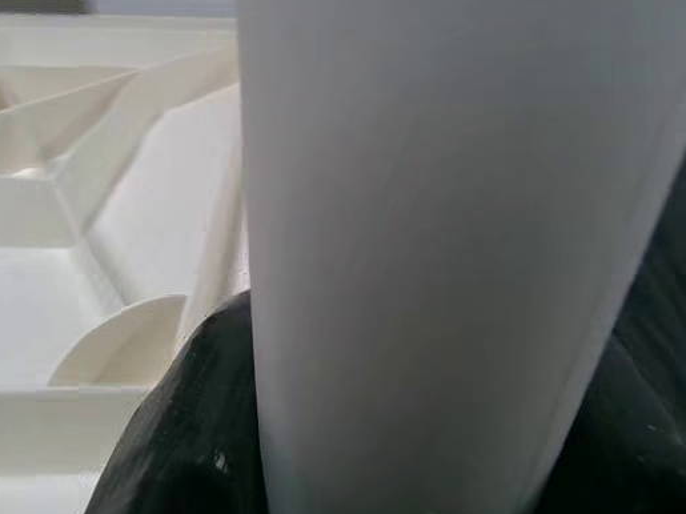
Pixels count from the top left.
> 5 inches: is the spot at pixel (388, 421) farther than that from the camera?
no
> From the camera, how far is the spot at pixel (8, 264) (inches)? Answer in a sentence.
The range from the camera to the spot at pixel (8, 264) is 8.4 inches.
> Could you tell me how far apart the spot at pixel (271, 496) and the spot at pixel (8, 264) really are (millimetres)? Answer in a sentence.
The segment joining the spot at pixel (271, 496) and the spot at pixel (8, 264) has a length of 197 millimetres.
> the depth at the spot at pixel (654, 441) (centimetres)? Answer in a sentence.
Relative to the camera, the spot at pixel (654, 441) sits at a depth of 5.5 centimetres.
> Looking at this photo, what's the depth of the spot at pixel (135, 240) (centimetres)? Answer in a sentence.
From the viewpoint of this photo, the spot at pixel (135, 240) is 22.5 centimetres away.
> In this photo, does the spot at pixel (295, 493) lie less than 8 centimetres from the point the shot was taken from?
yes
